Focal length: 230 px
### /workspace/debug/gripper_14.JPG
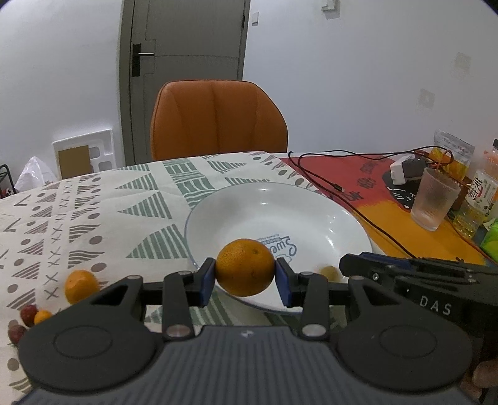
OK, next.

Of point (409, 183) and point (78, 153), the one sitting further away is point (78, 153).
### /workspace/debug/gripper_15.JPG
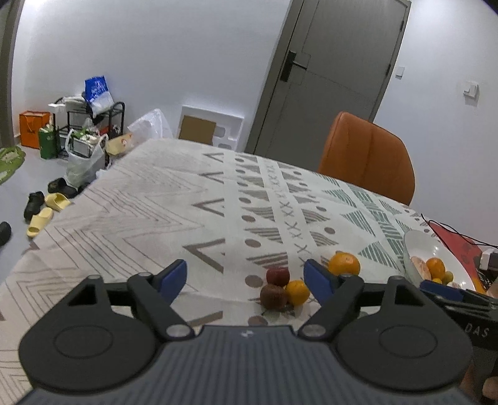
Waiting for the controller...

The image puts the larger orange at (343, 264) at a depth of 233 mm.
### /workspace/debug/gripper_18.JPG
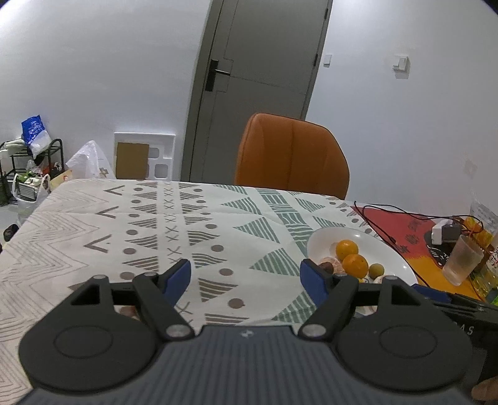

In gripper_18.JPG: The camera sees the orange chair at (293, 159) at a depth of 816 mm.
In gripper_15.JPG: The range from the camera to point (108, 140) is 1367 mm.
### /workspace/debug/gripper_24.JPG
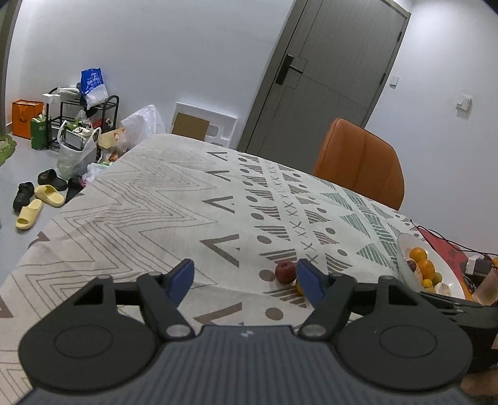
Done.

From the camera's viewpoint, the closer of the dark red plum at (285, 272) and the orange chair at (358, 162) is the dark red plum.
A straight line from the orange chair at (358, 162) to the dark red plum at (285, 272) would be 716 mm long.
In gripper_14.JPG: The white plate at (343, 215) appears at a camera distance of 278 mm.
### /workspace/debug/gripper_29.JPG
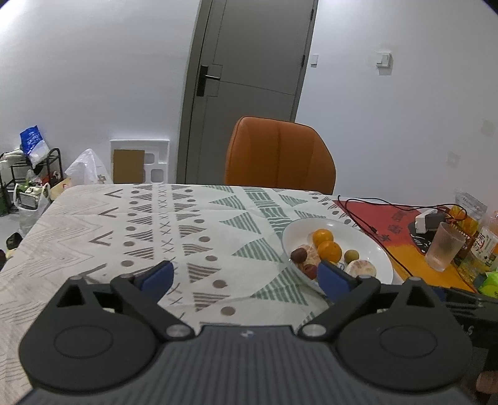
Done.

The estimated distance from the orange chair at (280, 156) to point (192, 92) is 983 mm.
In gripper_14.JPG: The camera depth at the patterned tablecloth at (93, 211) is 275 mm.
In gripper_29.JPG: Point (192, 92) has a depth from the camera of 1447 mm.
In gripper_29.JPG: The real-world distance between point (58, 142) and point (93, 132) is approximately 332 mm.
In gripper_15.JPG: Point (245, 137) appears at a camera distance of 1626 mm.
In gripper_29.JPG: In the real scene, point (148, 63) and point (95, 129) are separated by 606 mm, point to point.
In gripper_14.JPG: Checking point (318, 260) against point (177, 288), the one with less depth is point (177, 288).
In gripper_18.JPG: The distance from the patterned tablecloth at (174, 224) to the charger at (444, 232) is 687 mm.
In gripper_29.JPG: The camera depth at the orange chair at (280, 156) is 865 mm.
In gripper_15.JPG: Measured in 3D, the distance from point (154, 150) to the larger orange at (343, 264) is 354 mm.
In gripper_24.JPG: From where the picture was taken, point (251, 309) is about 190 mm away.
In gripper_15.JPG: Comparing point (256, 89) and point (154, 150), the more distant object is point (256, 89).
